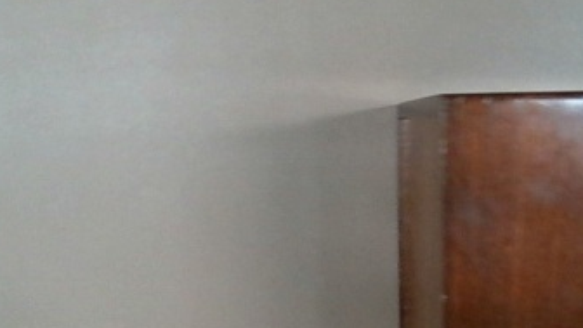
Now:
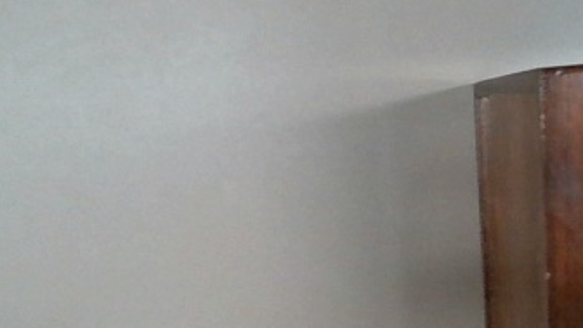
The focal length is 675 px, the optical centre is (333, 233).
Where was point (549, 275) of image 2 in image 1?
[445, 297]
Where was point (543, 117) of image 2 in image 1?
[445, 142]
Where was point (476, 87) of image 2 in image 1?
[398, 108]
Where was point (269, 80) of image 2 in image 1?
[194, 89]
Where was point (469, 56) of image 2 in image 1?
[394, 77]
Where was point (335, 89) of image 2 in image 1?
[260, 101]
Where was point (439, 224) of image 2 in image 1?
[358, 242]
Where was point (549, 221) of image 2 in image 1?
[446, 244]
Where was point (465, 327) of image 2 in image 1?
out of view
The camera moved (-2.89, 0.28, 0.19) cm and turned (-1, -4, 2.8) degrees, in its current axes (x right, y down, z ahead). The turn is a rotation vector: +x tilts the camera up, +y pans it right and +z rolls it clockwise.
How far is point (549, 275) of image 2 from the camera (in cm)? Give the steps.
Match in image 1: (445, 297)
Lens distortion: small
With the camera's turn undone = (445, 297) rotated by (1, 4, -2.8) degrees = (497, 279)
Parallax in x = 497 - 549 = -52 px
Pixels from centre = 497 - 333 = 164 px
Depth = (focal length * move right - pixels from centre * move ahead) / parallax = (675 * (-2.89) - 164 * 0.19) / (-52) = (-1950.75 - 31.16) / (-52) = -1981.91 / (-52) = 38.1 cm
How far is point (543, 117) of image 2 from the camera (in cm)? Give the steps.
Match in image 1: (445, 142)
Lens distortion: small
With the camera's turn undone = (445, 142) rotated by (1, 4, -2.8) degrees = (489, 122)
Parallax in x = 489 - 543 = -54 px
Pixels from centre = 489 - 333 = 156 px
Depth = (focal length * move right - pixels from centre * move ahead) / parallax = (675 * (-2.89) - 156 * 0.19) / (-54) = (-1950.75 - 29.64) / (-54) = -1980.39 / (-54) = 36.7 cm
